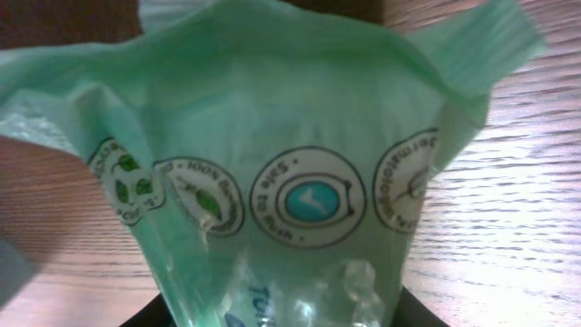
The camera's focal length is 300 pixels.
Query: How far does the spot at x=578, y=161 sit from the spot at x=30, y=40?
A: 6.4 cm
B: 30.1 cm
C: 13.9 cm
D: 65.2 cm
Result: C
Query: Of the spot at x=504, y=250 and the spot at x=28, y=164, which has the smaller depth?
A: the spot at x=28, y=164
B: the spot at x=504, y=250
Result: B
Query: Could you check if the spot at x=543, y=184 is closer to the camera than 10 cm?
A: Yes
B: No
Result: A
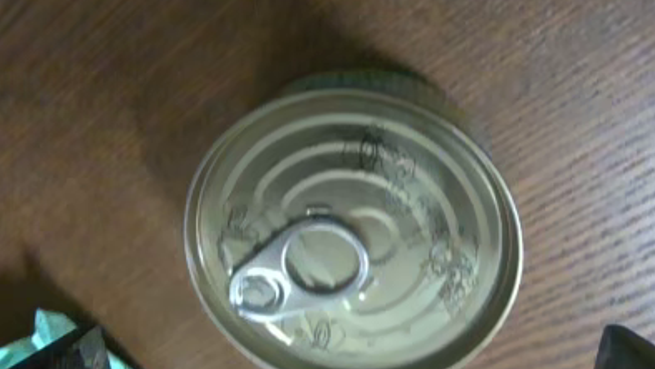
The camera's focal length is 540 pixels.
Query: How far does the spot at x=635, y=323 sit from the spot at x=644, y=250?
Result: 2.4 cm
Query: Could you check if the spot at x=607, y=309 is closer to the camera than 10 cm?
A: No
B: Yes
Result: A
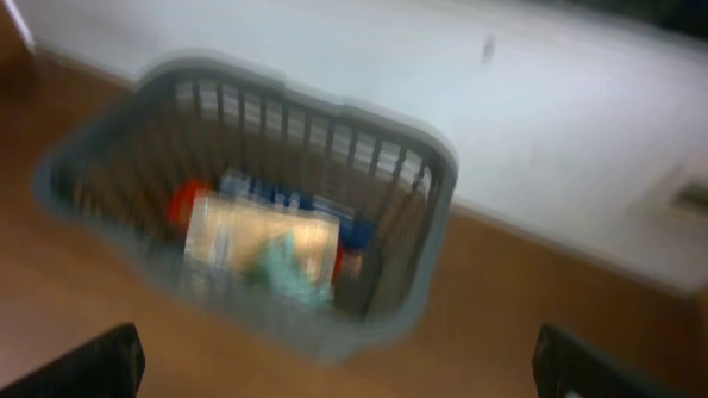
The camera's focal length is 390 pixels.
Query: How far does the spot at x=29, y=322 sit from the spot at x=348, y=387?
A: 48.9 cm
B: 76.6 cm
C: 31.2 cm
Result: A
Query: Could you check if the spot at x=348, y=387 is closer to the camera than 100 cm?
A: Yes
B: No
Result: A
